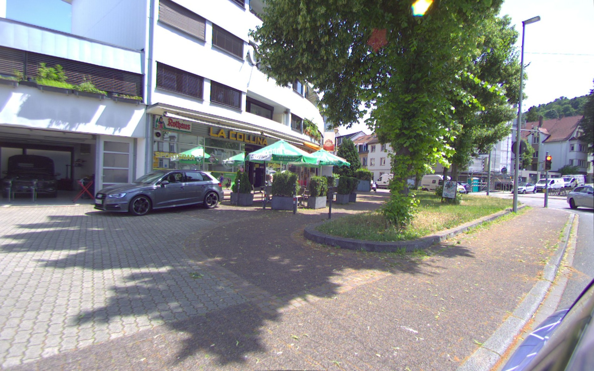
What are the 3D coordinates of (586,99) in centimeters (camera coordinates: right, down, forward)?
(5969, -1613, 6240)

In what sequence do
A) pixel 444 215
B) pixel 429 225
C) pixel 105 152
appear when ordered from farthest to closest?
pixel 105 152, pixel 444 215, pixel 429 225

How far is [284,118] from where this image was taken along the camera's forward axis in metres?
21.1

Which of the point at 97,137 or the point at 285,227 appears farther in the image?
the point at 97,137

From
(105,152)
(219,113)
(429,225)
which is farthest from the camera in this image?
(219,113)

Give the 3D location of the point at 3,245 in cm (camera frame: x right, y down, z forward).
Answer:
(-500, 106, 530)

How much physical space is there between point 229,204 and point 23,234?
7339 mm

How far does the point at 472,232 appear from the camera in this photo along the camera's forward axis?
26.0ft

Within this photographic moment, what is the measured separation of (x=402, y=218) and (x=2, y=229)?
8.97 metres

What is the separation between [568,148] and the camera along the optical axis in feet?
203

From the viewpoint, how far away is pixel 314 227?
23.4ft

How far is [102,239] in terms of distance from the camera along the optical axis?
5.97 meters

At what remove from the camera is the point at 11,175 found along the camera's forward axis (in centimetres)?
1321

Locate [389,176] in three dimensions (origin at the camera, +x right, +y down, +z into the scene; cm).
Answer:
(253, -13, 803)

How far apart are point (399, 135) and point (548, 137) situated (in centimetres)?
7728

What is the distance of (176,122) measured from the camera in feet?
43.7

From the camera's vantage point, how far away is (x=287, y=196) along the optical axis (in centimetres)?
1169

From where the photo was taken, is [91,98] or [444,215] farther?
[91,98]

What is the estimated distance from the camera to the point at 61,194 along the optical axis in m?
15.3

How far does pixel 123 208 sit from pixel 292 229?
5166 millimetres

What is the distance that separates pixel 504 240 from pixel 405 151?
9.93 ft

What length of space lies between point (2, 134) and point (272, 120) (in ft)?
42.6

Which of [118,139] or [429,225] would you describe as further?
[118,139]
